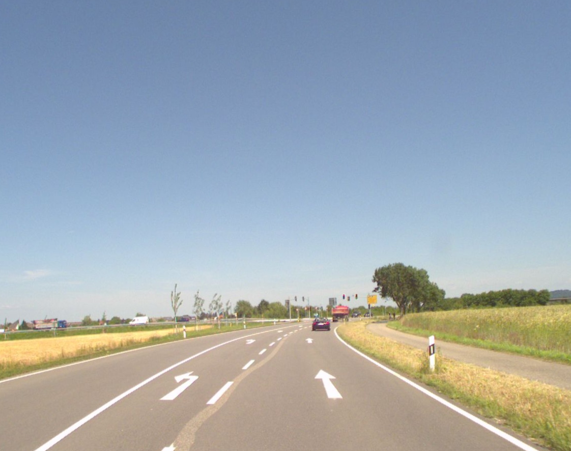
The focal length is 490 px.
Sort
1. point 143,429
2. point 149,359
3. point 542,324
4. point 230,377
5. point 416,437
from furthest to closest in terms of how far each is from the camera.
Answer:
point 542,324 → point 149,359 → point 230,377 → point 143,429 → point 416,437

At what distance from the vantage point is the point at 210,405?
7933 millimetres

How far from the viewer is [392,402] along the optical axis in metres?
8.15

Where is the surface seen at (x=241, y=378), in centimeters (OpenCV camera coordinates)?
(-106, 360, 1139)

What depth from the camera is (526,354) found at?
17.4 meters

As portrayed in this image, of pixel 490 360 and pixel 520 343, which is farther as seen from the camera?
pixel 520 343

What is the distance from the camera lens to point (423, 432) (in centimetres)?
602

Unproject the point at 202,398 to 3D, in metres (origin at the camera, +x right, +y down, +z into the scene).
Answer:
(-1.55, 3.13, 8.66)

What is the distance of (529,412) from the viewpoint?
22.9 feet

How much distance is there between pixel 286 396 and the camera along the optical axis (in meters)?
8.78

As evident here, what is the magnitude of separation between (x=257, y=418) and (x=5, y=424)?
3723 millimetres

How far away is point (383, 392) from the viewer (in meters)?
9.32

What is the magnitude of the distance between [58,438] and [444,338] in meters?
25.2

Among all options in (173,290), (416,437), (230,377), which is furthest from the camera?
(173,290)

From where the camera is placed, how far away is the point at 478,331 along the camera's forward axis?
88.3ft

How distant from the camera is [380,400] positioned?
27.3ft

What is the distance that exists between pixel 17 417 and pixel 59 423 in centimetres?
92

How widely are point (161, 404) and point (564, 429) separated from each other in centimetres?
589

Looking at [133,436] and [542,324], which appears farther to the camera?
[542,324]

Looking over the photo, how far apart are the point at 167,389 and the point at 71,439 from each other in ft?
13.9

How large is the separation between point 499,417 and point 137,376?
29.4 ft

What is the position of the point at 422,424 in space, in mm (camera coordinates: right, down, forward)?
(1846, 2654, 6532)

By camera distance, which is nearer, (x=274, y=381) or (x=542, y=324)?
(x=274, y=381)
